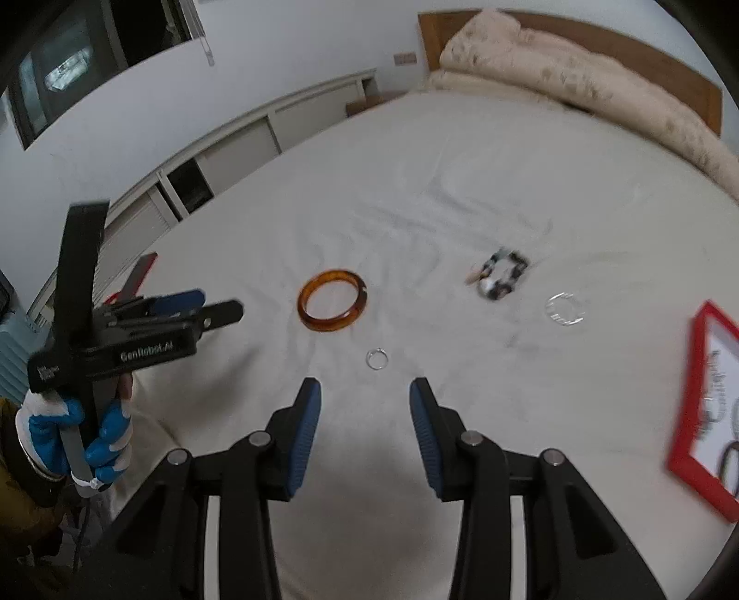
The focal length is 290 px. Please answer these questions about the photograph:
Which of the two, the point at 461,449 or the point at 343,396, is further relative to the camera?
the point at 343,396

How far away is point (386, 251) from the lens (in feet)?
1.090

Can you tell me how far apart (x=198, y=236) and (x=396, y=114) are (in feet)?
2.489

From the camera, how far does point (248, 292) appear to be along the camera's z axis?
344mm

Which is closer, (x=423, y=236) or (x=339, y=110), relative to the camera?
(x=423, y=236)

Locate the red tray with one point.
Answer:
(693,406)

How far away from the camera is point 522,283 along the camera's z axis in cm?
25.9

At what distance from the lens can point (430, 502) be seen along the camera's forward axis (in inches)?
6.32

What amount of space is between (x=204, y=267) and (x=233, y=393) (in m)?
0.266

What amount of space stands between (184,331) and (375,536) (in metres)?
0.186

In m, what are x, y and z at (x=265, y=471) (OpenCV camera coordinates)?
(-0.027, 0.044, 0.065)

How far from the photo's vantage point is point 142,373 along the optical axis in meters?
0.299

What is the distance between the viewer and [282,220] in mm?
444

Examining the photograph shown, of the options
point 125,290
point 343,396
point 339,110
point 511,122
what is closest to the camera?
point 343,396

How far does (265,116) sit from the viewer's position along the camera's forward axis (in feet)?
3.794

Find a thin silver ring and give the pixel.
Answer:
(378,359)

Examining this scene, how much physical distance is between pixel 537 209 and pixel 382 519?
40.8 centimetres

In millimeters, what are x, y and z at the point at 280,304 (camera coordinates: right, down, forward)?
(-97, -7, 315)

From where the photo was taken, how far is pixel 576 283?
0.241 meters
